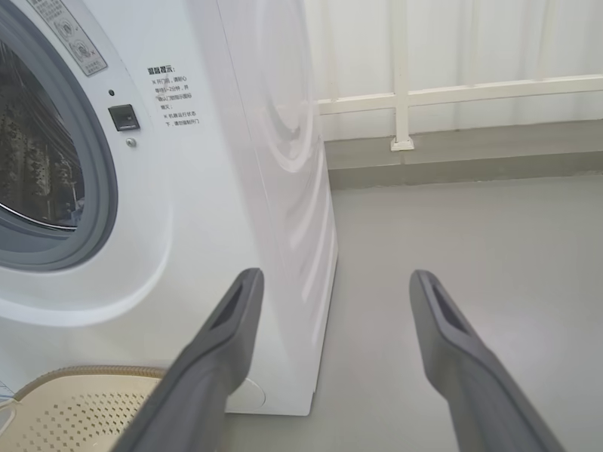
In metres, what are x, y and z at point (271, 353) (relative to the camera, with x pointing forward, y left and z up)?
(0.436, 0.037, -0.150)

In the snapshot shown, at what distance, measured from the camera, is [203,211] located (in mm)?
339

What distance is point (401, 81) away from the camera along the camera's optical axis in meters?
0.96

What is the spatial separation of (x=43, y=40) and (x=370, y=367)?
563 millimetres

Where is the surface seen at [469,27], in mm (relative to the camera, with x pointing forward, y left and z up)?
(920, -436, 520)

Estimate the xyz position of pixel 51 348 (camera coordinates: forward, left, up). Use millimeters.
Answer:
(513, 341, -167)

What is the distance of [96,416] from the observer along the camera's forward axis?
21.74 inches

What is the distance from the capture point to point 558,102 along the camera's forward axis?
3.366 feet

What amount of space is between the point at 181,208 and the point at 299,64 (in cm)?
28.7

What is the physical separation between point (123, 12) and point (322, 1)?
808 millimetres

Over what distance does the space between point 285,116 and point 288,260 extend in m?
0.17

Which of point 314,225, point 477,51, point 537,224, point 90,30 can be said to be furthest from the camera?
point 477,51

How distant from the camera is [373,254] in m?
0.81

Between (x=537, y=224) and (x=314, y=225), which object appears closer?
(x=314, y=225)

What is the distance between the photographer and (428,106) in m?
1.09

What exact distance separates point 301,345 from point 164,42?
37.6 cm

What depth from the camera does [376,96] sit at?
99.4cm

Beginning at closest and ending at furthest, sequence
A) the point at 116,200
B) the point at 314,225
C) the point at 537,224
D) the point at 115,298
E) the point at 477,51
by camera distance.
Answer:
the point at 116,200, the point at 115,298, the point at 314,225, the point at 537,224, the point at 477,51

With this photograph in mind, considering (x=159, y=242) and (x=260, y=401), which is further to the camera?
(x=260, y=401)

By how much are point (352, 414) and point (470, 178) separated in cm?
73.5

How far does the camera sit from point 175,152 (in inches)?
12.22

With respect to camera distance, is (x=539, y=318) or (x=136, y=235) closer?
(x=136, y=235)

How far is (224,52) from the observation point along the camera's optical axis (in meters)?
0.29
